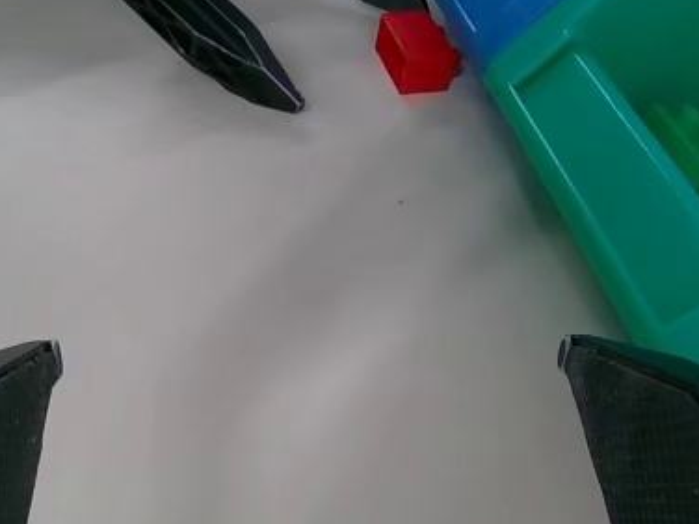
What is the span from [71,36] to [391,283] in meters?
0.173

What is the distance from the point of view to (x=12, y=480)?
79 millimetres

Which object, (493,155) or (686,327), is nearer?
(686,327)

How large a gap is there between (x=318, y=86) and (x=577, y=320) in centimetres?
13.3

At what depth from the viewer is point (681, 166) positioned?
22.5cm

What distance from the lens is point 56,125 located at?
0.840 ft

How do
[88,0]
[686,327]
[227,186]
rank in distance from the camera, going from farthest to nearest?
[88,0], [227,186], [686,327]

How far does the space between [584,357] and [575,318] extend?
0.397 ft

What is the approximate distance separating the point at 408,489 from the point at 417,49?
0.170m

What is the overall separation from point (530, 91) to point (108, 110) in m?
0.146

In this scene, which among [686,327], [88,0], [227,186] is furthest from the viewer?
[88,0]

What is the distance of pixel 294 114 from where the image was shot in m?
0.273

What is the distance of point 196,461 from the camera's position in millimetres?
176

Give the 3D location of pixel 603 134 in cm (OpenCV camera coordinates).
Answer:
(6.8, -3.4, 20.7)

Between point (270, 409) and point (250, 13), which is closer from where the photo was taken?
point (270, 409)

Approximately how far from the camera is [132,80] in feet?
0.910

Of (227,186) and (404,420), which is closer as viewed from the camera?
(404,420)

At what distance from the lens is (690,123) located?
0.229 m

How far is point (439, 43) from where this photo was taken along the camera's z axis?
0.286 meters

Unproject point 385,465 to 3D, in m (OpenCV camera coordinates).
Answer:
(0.009, 0.051, 0.182)

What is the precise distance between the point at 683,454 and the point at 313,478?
0.372 feet

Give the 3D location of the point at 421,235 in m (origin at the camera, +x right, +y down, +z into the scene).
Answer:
(0.022, -0.008, 0.238)

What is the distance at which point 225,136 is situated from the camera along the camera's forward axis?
0.858 feet
